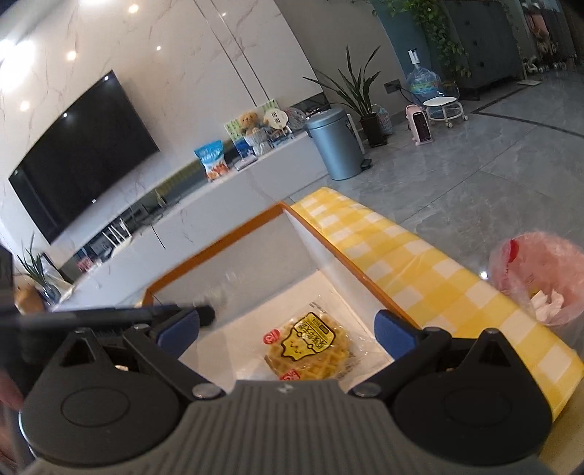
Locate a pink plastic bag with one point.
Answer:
[540, 281]

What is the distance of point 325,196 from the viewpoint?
532mm

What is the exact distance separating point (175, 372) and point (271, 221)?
26.9cm

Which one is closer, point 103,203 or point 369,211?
point 369,211

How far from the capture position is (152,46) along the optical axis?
48.85 inches

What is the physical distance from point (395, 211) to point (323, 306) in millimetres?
860

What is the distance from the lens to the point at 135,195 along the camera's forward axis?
164.6cm

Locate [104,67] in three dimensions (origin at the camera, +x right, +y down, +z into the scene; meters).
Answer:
(-1.206, -1.166, 1.193)

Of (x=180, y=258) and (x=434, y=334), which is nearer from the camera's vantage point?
(x=434, y=334)

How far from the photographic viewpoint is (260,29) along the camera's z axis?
1372mm

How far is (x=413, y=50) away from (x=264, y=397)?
7.269 ft

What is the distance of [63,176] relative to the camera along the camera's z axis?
133.7 centimetres

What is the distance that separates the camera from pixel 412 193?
1087 millimetres

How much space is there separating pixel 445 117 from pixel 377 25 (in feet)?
2.94

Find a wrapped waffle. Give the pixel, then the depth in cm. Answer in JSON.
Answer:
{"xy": [307, 347], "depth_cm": 22.5}

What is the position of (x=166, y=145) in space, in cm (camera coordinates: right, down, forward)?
(-79.0, -64.7, 156.3)

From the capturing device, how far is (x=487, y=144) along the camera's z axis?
3.562 ft

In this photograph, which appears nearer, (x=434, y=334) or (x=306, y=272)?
(x=434, y=334)

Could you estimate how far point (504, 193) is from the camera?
2.615ft
